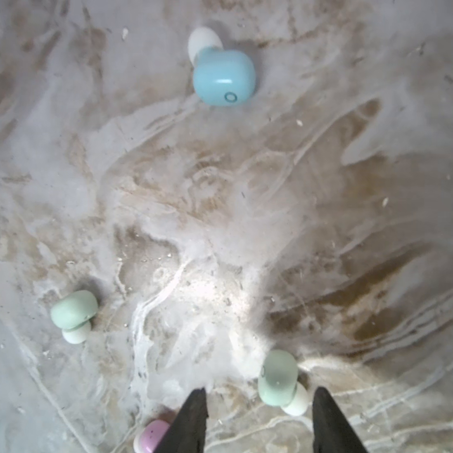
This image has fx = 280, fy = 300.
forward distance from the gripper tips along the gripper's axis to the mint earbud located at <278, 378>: 1.9 centimetres.
